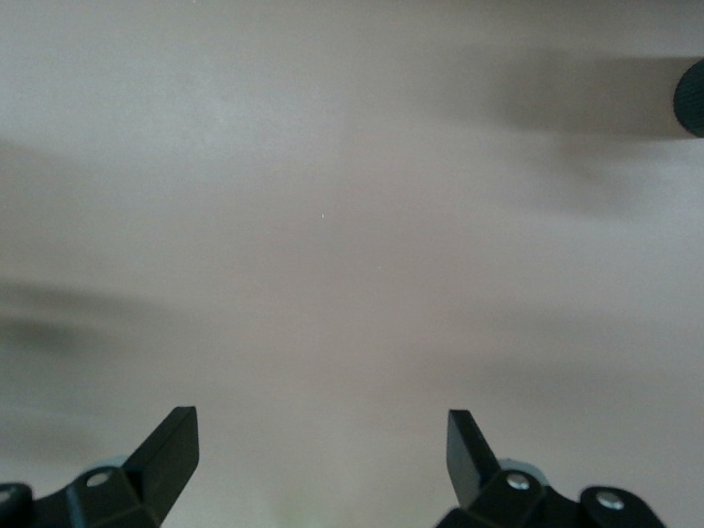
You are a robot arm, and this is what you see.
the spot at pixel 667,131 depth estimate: 52.5 cm
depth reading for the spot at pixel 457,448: 13.8 cm
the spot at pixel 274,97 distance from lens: 55.2 cm
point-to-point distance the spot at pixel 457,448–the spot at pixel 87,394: 69.1 cm
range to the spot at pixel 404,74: 53.6 cm
